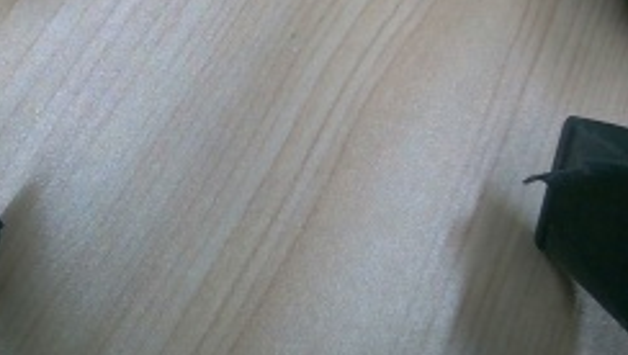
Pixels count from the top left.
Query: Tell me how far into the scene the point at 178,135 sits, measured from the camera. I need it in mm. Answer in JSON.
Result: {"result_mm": 101}
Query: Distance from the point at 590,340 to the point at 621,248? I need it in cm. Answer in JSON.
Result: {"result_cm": 2.9}
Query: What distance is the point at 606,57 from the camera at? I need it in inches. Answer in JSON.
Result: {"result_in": 4.7}
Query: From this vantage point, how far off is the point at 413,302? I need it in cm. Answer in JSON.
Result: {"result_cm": 9.8}
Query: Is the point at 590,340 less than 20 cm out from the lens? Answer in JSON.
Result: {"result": true}
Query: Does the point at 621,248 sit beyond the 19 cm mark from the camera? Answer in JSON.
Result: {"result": false}
